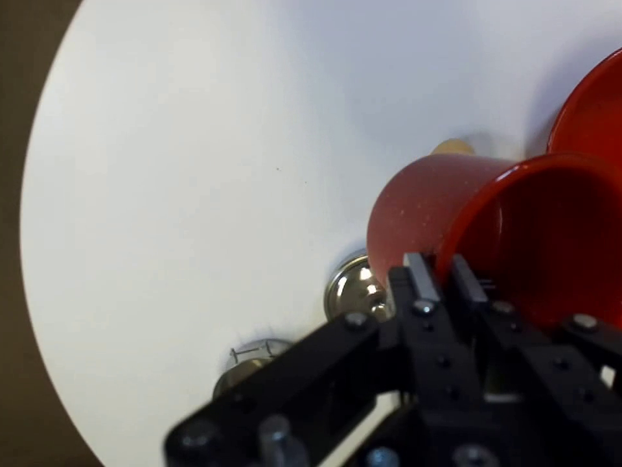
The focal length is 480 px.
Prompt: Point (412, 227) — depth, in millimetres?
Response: 185

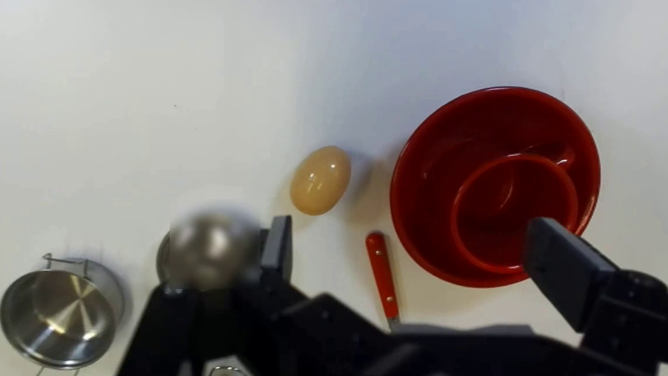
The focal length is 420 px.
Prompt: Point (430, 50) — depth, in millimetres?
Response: 358

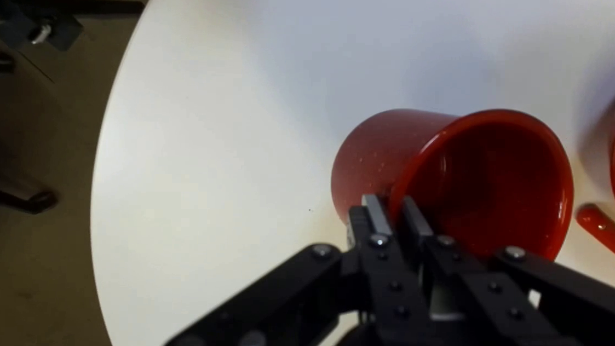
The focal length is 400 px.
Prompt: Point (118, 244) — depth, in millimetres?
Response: 368

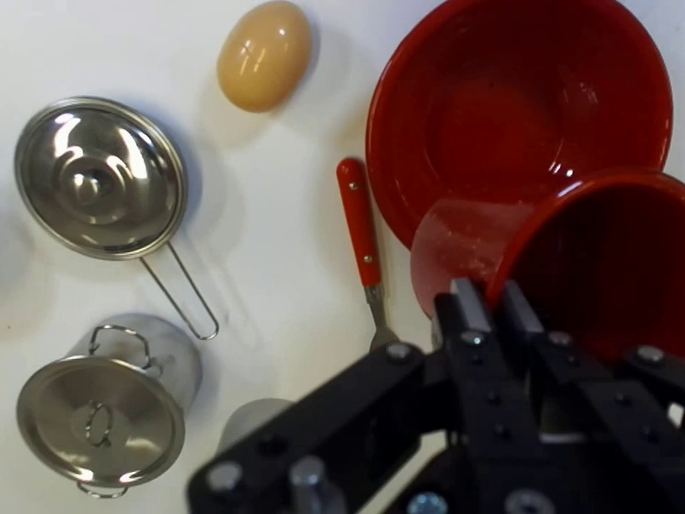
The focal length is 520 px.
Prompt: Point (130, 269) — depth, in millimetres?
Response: 373

